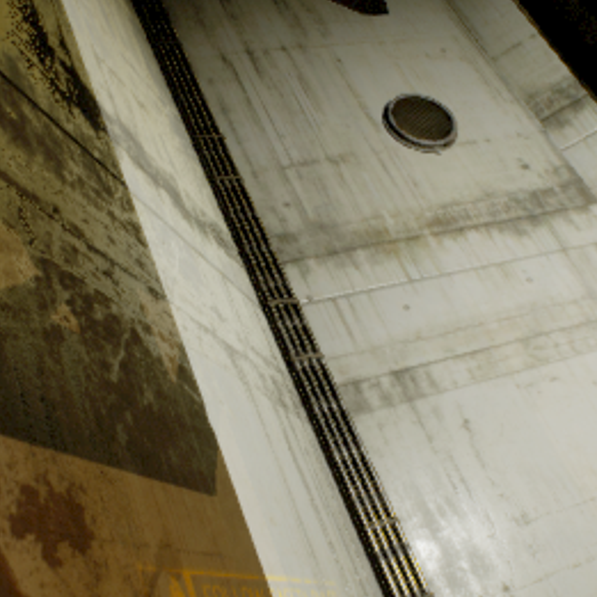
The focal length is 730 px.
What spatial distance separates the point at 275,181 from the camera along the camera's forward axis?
7118 mm

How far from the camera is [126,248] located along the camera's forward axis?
3.80 m

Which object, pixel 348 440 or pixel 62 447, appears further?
pixel 348 440

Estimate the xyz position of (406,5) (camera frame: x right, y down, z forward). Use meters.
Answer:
(1.33, -3.64, 9.37)

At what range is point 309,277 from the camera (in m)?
6.52

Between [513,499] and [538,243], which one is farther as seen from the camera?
[538,243]

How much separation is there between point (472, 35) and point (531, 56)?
814 mm

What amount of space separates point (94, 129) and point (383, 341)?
3.06 meters

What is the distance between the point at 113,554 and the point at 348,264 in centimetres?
475

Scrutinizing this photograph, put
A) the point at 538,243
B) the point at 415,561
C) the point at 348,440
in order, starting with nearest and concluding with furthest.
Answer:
the point at 415,561
the point at 348,440
the point at 538,243

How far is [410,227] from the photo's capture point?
7.15 m

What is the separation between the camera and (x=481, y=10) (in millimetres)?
9399

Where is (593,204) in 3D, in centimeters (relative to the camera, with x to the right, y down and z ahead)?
(310, -98, 793)

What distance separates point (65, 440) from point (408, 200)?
5574mm

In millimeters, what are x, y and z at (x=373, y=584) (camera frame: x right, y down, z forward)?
(509, 1947, 4927)

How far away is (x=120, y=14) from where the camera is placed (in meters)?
7.13

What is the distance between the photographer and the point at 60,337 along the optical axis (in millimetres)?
2623

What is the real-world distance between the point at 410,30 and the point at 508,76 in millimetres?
1300

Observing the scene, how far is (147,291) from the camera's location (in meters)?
3.75

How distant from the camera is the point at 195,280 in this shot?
15.5 feet

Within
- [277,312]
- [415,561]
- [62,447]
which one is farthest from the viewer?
[277,312]

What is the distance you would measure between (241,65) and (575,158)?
3.79 m

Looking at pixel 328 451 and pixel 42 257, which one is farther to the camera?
pixel 328 451
